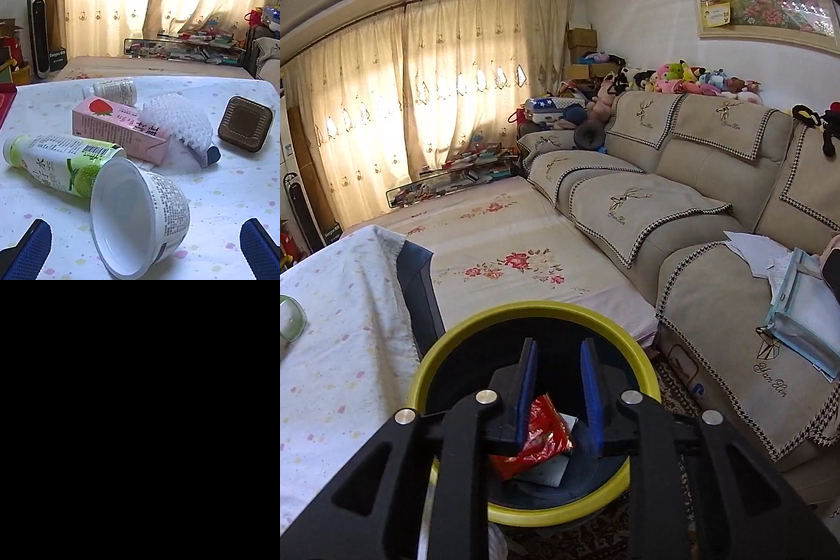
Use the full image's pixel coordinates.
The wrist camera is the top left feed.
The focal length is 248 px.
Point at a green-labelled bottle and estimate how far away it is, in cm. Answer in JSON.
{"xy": [61, 162], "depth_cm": 22.7}
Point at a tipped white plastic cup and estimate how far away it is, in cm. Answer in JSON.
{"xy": [141, 214], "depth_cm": 18.2}
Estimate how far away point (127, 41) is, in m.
2.51
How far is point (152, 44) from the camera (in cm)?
247.7
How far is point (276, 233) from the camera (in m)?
0.23
